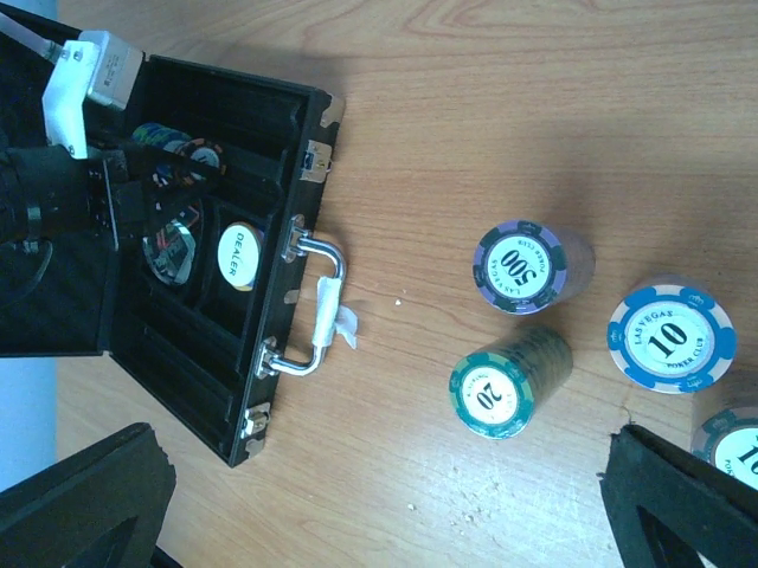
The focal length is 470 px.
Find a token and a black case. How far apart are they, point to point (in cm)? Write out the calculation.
Token: pixel (672, 337), depth ≈ 16.6 cm
Black case: pixel (187, 342), depth ≈ 42.2 cm
Gap in the image plane ≈ 28.3 cm
Depth gap = 42.2 - 16.6 = 25.6 cm
Distance = √(gap in the image plane² + depth gap²) = √(28.3² + 25.6²) = 38.2 cm
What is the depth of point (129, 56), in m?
0.29
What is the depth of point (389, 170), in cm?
30.8
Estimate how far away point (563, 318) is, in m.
0.25
